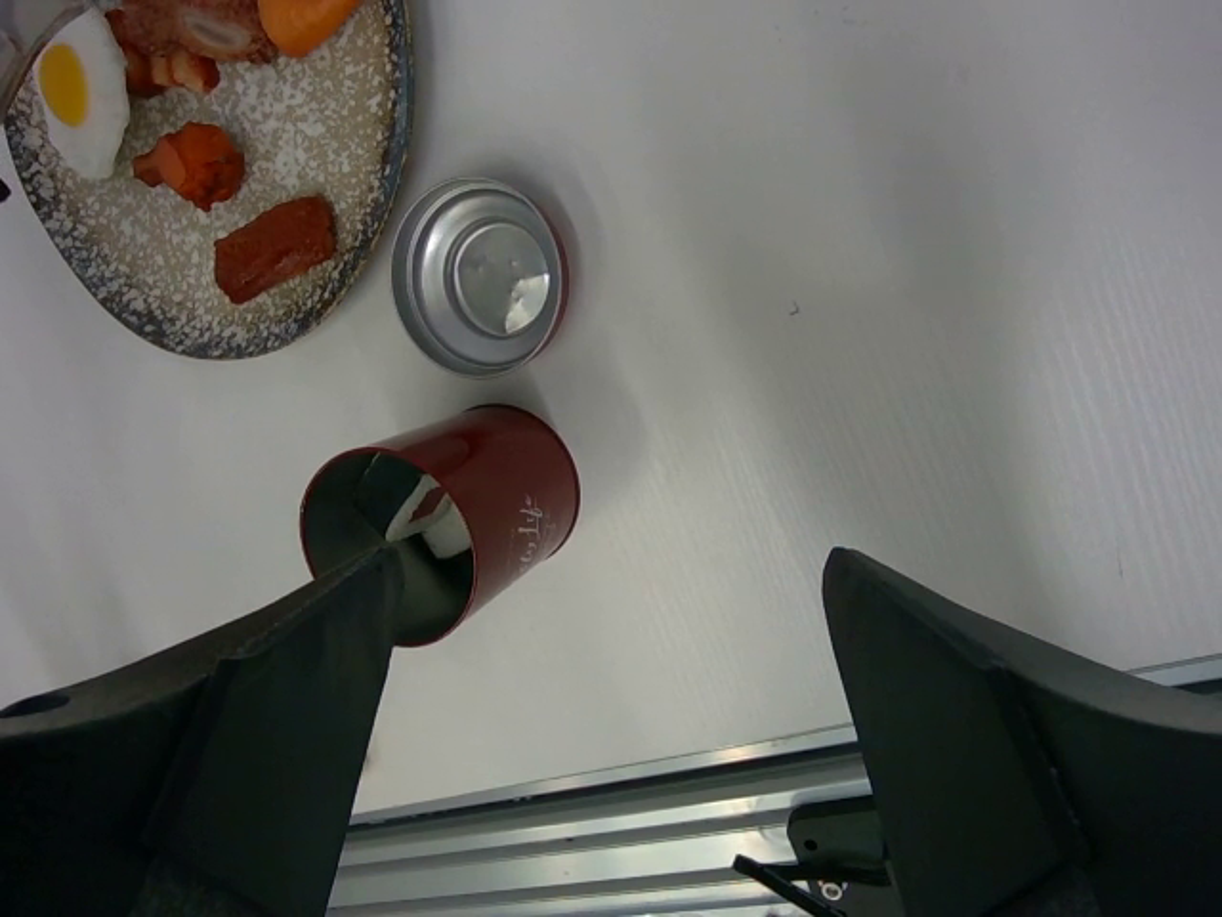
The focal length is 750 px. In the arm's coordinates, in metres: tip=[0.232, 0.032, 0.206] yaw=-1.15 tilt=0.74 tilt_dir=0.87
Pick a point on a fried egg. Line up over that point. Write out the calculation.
Fried egg: at (83, 65)
Where the gripper would land: (779, 420)
Gap right in the picture ≈ -0.352 m
Gap up in the picture ≈ 0.172 m
Picture right, in the arm's axes = (cos(yaw), sin(yaw)) = (cos(-1.15), sin(-1.15)) = (0.408, -0.913)
Picture up, in the arm's axes = (-sin(yaw), cos(yaw)) = (0.913, 0.408)
Move = gap right × picture right + gap up × picture up = -0.352 × (0.408, -0.913) + 0.172 × (0.913, 0.408) = (0.013, 0.392) m
New position = tip + move = (0.232, 0.032) + (0.013, 0.392) = (0.245, 0.424) m
Length of the move = √(0.013² + 0.392²) = 0.392 m
Already lined up (within 0.02 m)? 0.392 ≥ 0.02, so no
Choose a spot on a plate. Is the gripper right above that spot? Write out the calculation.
Plate: at (319, 125)
Where the gripper would land: (779, 420)
Gap right in the picture ≈ -0.225 m
Gap up in the picture ≈ 0.138 m
Picture right, in the arm's axes = (cos(yaw), sin(yaw)) = (cos(-1.15), sin(-1.15)) = (0.408, -0.913)
Picture up, in the arm's axes = (-sin(yaw), cos(yaw)) = (0.913, 0.408)
Move = gap right × picture right + gap up × picture up = -0.225 × (0.408, -0.913) + 0.138 × (0.913, 0.408) = (0.034, 0.262) m
New position = tip + move = (0.232, 0.032) + (0.034, 0.262) = (0.266, 0.294) m
Length of the move = √(0.034² + 0.262²) = 0.264 m
Lined up (within 0.02 m)? 0.264 ≥ 0.02, so no
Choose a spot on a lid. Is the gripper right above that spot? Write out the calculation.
Lid: at (478, 276)
Where the gripper would land: (779, 420)
Gap right in the picture ≈ -0.146 m
Gap up in the picture ≈ 0.064 m
Picture right, in the arm's axes = (cos(yaw), sin(yaw)) = (cos(-1.15), sin(-1.15)) = (0.408, -0.913)
Picture up, in the arm's axes = (-sin(yaw), cos(yaw)) = (0.913, 0.408)
Move = gap right × picture right + gap up × picture up = -0.146 × (0.408, -0.913) + 0.064 × (0.913, 0.408) = (-0.001, 0.159) m
New position = tip + move = (0.232, 0.032) + (-0.001, 0.159) = (0.231, 0.191) m
Length of the move = √((-0.001)² + 0.159²) = 0.159 m
Lined up (within 0.02 m)? 0.159 ≥ 0.02, so no
